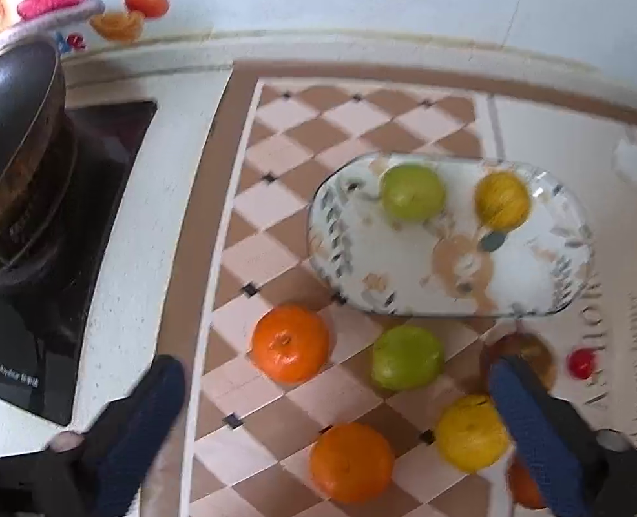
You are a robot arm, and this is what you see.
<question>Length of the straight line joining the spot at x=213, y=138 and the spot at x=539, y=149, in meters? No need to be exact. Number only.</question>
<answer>0.38</answer>
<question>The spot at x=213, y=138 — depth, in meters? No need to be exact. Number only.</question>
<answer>0.42</answer>
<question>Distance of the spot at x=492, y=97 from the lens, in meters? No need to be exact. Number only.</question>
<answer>0.43</answer>
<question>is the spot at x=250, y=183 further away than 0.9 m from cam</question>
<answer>Nope</answer>
